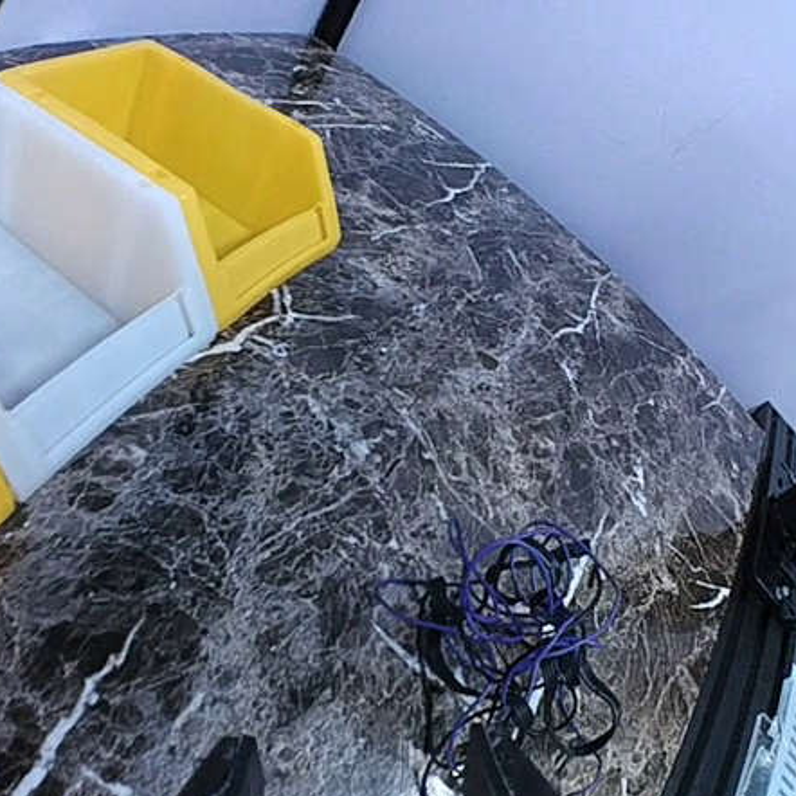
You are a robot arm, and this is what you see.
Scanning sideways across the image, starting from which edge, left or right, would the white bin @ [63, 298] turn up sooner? Left
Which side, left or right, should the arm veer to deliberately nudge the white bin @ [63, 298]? Left
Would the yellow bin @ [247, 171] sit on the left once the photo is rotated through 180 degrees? No
